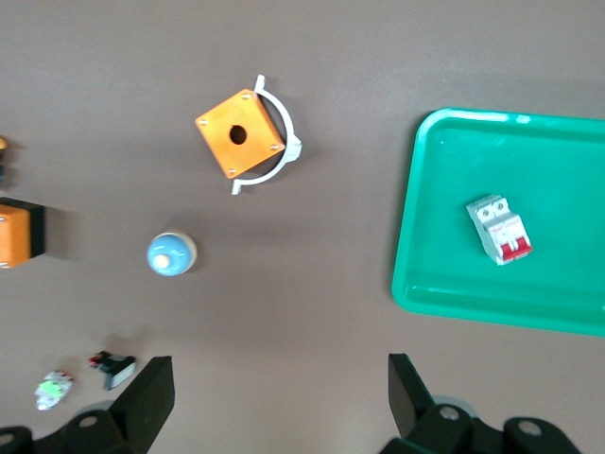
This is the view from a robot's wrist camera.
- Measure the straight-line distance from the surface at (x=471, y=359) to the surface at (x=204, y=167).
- 46.5 cm
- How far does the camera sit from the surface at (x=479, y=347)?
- 51.9 cm
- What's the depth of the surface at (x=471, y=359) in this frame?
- 52.6 cm
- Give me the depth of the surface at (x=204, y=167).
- 49.2 cm
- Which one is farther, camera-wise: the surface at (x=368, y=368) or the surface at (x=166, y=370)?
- the surface at (x=368, y=368)
